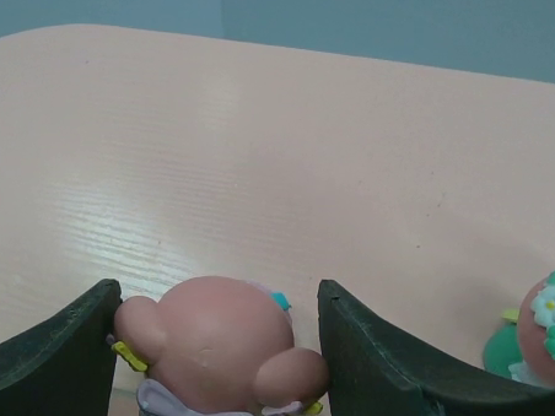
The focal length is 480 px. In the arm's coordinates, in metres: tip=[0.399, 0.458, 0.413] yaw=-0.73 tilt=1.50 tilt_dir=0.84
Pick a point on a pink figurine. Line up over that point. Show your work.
Pink figurine: at (214, 350)
Spot straight below the gripper: (220, 290)
Error right in the picture ≈ 0.000 m
Error up in the picture ≈ -0.025 m
Picture right, in the arm's axes = (cos(yaw), sin(yaw)) = (cos(-0.73), sin(-0.73)) = (0.745, -0.667)
Picture up, in the arm's axes = (-sin(yaw), cos(yaw)) = (0.667, 0.745)
Move = error right × picture right + error up × picture up = 0.000 × (0.745, -0.667) + (-0.025) × (0.667, 0.745) = (-0.017, -0.019) m
Target = tip + move = (0.399, 0.458) + (-0.017, -0.019) = (0.382, 0.439) m
Distance to move = √((-0.017)² + (-0.019)²) = 0.025 m
Lined up to begin with (within 0.02 m)? 0.025 ≥ 0.02, so no
